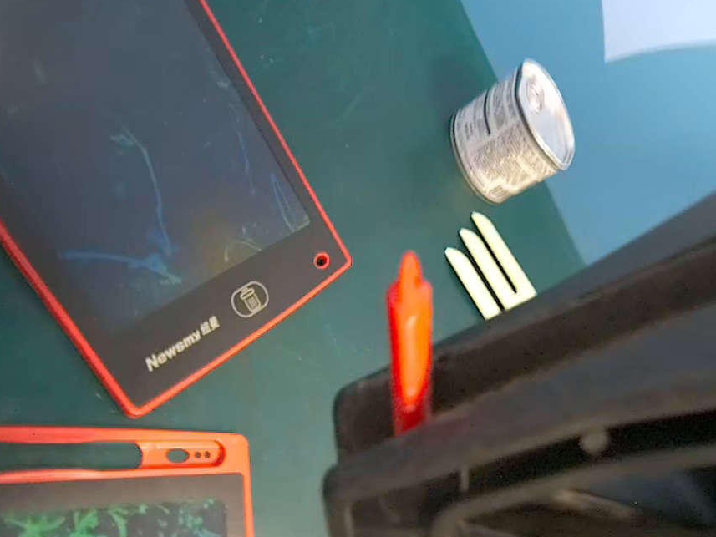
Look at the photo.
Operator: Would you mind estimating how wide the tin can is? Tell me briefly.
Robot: Side to side, the width of the tin can is about 8.9 cm.
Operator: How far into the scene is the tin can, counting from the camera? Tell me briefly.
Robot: The camera is separated from the tin can by 37.6 cm.
